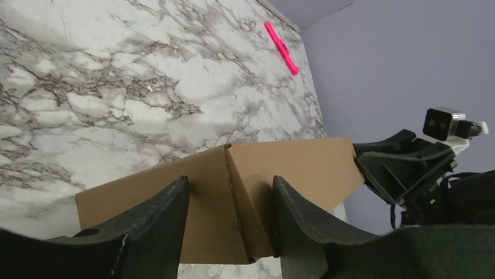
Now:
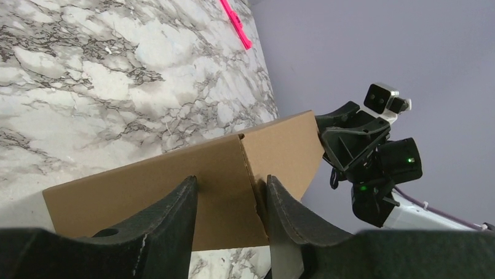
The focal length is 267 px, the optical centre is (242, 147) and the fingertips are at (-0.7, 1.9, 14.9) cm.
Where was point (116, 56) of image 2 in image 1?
[157, 93]
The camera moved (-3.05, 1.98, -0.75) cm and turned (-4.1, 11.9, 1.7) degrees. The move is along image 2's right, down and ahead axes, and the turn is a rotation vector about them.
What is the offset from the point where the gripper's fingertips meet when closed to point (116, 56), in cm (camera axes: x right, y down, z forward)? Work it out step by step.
Same point in image 1: (157, 93)
Lens distortion: small
With the camera's turn undone = (157, 93) rotated by (4.1, -11.9, -1.7) degrees = (86, 70)
Disparity in x = 86 − 116 = -30 px
Pixels from centre = 86 − 242 = -156 px
Depth = (focal length × move right − pixels from centre × move ahead) ÷ disparity = (267 × (-3.05) − (-156) × (-0.75)) ÷ (-30) = (-814.35 − 117) ÷ (-30) = -931.35 ÷ (-30) = 31.0 cm
Right of the camera ≈ -14.8 cm
Down from the camera ≈ -10.7 cm
From the fingertips = (right, down, depth) − fingertips = (-14.8, -10.7, 31.0) − (-0.7, 1.9, 14.9) = (-14.1, -12.6, 16.1) cm
Between the fingers? no
